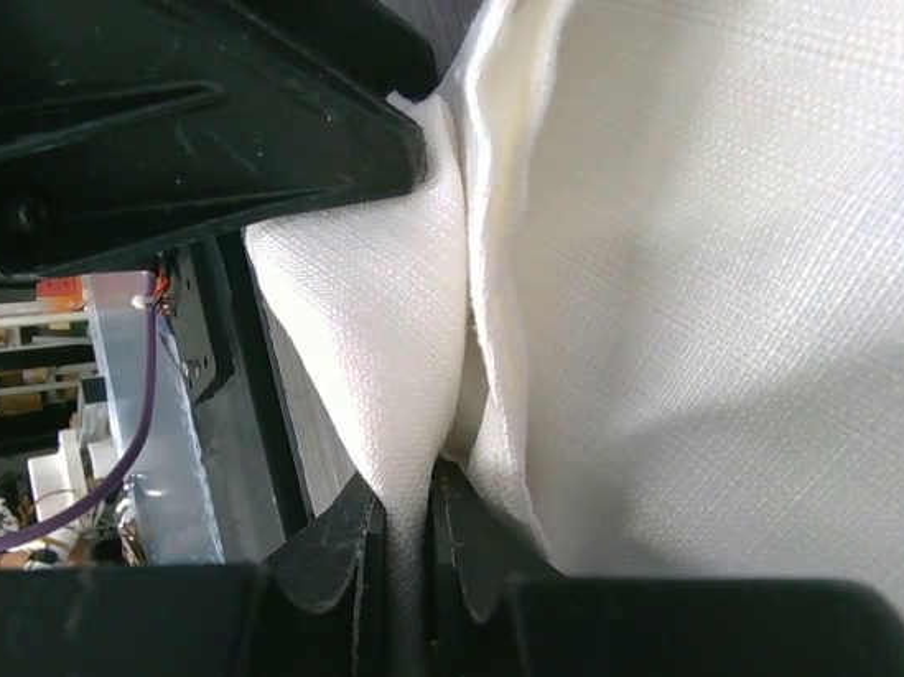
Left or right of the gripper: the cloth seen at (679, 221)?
Right.
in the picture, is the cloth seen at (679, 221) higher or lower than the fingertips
Higher.
